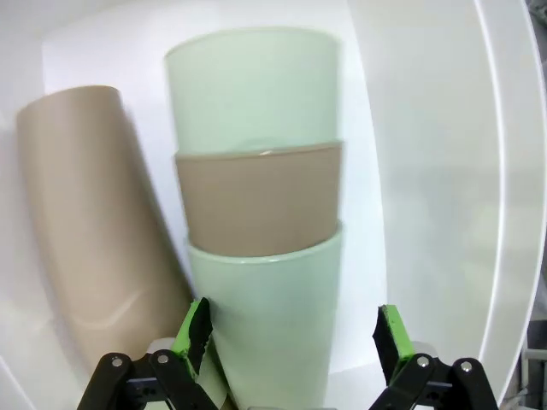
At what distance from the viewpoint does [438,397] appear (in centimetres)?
7.9

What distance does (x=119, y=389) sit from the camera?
0.08 meters

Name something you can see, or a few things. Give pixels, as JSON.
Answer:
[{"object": "separate brown cup", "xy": [81, 223]}]

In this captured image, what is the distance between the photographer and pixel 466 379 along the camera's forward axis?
0.07m

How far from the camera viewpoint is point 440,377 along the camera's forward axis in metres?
0.08

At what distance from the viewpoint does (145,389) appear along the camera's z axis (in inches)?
3.49

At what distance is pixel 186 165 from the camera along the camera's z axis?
0.414 ft

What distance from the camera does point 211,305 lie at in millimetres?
146

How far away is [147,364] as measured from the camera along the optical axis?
9.3 centimetres
